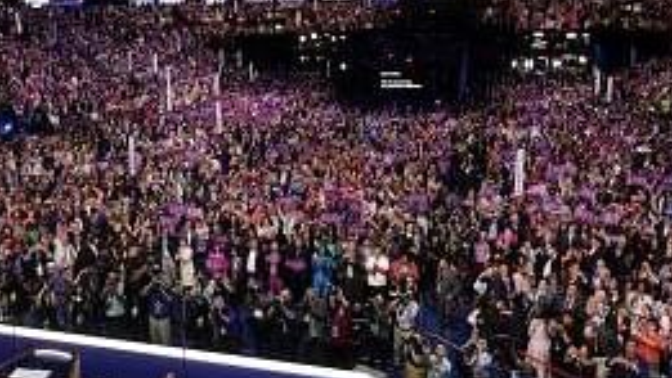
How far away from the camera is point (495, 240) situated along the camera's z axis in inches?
529

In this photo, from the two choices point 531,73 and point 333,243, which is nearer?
point 333,243

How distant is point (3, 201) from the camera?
14183mm

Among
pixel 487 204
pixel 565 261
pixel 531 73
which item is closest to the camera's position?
pixel 565 261

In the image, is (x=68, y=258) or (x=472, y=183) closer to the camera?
(x=68, y=258)

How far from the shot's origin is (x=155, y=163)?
1848 cm

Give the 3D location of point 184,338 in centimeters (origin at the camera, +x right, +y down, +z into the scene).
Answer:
(-197, 191, 1111)

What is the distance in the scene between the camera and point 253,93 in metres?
32.7

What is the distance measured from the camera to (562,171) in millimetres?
16909

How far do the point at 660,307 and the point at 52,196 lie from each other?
33.4ft

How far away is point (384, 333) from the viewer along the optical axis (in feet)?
34.5

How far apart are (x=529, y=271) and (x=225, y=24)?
2926 centimetres

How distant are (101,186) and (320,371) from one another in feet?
28.1

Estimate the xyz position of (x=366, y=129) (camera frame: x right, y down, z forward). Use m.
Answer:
(0.79, -1.63, 23.47)

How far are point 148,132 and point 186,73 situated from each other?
9.68 meters

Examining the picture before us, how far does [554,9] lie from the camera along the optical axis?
36.6m

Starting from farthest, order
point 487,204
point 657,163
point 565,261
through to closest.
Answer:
point 657,163, point 487,204, point 565,261

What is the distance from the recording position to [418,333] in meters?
9.62

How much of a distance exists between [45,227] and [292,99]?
62.6 feet

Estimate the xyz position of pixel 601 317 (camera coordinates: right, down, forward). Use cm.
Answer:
(289, 139, 993)

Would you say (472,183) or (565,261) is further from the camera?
(472,183)

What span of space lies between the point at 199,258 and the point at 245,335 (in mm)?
2101

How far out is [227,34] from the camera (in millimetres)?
38411
